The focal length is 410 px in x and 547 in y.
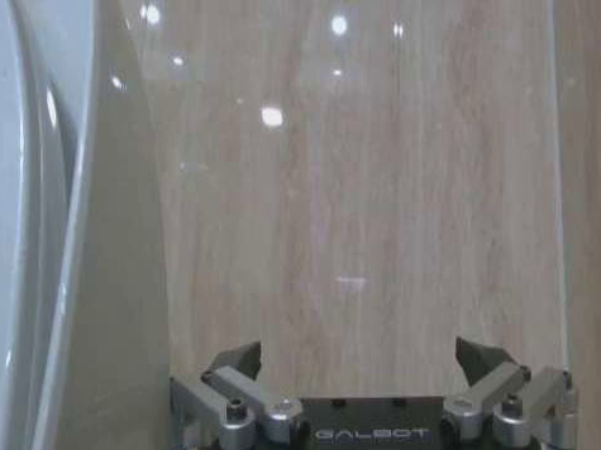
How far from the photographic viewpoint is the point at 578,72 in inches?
17.94

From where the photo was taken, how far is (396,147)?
0.52m

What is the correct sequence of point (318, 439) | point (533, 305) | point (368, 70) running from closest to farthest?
point (318, 439) → point (533, 305) → point (368, 70)

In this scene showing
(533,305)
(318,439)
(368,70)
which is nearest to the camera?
(318,439)

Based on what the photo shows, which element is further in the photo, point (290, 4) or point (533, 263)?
point (290, 4)

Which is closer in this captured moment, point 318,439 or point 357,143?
point 318,439

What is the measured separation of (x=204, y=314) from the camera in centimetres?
50.3

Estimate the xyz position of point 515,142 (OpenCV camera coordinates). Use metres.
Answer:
(0.276, -0.080, 0.496)

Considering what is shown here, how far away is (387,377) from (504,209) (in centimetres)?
21.4

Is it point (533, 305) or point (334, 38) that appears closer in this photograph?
point (533, 305)

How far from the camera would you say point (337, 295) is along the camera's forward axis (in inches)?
19.82

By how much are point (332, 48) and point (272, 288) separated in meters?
0.25

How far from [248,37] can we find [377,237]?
262mm

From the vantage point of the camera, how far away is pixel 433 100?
0.52 meters

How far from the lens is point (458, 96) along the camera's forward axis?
0.52m

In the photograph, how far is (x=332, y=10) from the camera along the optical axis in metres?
0.55

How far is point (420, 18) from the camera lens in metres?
0.53

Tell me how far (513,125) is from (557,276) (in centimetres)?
15.2

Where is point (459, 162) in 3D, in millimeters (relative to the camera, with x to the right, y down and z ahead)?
(205, -60, 505)

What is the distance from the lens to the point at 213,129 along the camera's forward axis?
54.0cm

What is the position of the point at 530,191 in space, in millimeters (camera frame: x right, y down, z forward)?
(290, -32, 485)

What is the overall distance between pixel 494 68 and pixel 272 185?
310 mm

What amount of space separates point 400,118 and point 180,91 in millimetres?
286
